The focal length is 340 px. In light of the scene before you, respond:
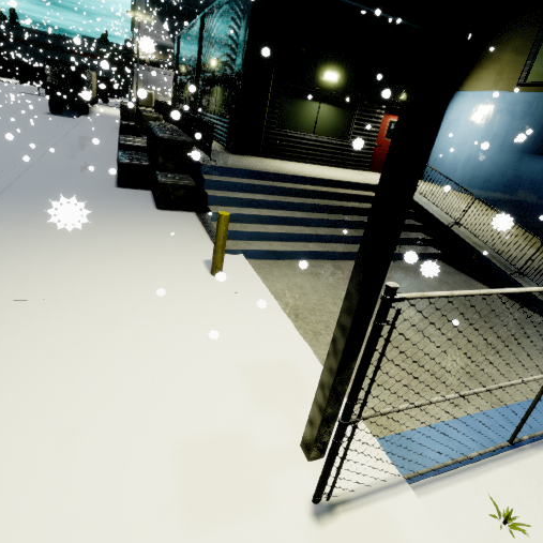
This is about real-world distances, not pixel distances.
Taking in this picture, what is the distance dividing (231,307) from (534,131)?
1148 cm

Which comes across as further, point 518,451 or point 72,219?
point 518,451

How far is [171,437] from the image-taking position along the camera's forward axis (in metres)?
3.17

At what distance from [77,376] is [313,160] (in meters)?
11.0

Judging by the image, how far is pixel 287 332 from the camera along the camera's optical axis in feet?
16.4

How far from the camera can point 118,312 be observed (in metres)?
4.70

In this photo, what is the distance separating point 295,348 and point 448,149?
12.5m

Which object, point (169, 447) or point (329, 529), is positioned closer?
point (329, 529)

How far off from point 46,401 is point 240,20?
1236cm

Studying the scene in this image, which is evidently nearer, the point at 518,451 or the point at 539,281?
the point at 518,451

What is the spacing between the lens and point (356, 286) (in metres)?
2.54

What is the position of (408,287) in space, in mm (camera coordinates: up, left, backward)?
(-341, -3027, -7642)

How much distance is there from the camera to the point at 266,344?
4.65 metres

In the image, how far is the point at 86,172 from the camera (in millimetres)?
11140

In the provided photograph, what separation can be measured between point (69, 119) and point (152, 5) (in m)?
22.0

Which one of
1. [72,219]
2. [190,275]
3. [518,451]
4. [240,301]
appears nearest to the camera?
[72,219]

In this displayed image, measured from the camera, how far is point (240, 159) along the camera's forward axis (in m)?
10.6

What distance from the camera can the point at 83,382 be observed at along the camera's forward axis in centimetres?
354

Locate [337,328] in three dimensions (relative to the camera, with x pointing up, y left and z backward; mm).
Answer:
(-447, -527, -2763)

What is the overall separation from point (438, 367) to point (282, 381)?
8.42 feet

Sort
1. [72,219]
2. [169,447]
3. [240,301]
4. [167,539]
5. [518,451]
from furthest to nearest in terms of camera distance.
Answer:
[240,301]
[518,451]
[169,447]
[167,539]
[72,219]

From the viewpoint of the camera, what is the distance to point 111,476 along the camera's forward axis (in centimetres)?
279

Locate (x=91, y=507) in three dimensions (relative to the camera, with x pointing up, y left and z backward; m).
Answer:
(-1.71, 1.31, -2.57)
